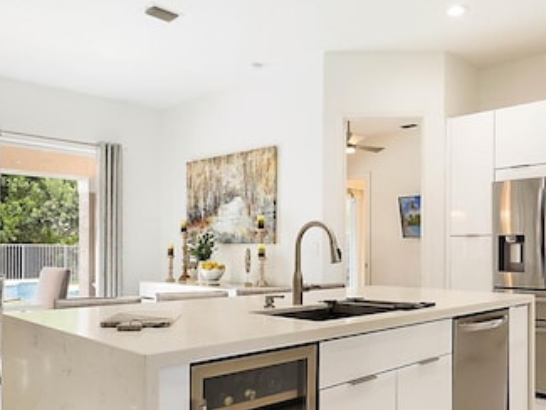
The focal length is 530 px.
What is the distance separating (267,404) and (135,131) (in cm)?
595

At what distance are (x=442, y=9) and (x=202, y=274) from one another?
136 inches

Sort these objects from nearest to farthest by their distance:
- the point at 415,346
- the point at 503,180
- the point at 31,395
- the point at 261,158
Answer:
the point at 31,395 → the point at 415,346 → the point at 503,180 → the point at 261,158

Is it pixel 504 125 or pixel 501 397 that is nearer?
pixel 501 397

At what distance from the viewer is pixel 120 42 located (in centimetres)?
488

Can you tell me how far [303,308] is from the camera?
218 cm

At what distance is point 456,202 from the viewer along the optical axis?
15.4 ft

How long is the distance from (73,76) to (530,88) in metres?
4.64

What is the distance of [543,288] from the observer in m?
3.95

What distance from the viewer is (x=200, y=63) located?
17.6 ft

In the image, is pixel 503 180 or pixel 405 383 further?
pixel 503 180

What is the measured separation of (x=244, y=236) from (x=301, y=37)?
217 centimetres

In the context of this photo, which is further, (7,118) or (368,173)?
(368,173)

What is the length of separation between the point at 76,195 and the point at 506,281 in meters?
5.06

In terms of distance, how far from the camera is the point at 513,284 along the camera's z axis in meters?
4.13

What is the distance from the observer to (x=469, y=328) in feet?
7.48

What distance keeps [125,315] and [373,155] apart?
5624 millimetres

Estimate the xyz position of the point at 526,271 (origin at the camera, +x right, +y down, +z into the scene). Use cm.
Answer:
(200, 53, 405)

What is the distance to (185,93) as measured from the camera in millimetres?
6397

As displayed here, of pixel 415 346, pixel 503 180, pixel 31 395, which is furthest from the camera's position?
pixel 503 180

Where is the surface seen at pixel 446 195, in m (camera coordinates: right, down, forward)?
(1.59, -0.07, 4.80)

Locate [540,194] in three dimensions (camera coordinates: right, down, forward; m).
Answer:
(2.05, -0.08, 4.00)

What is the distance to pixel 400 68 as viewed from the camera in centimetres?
501
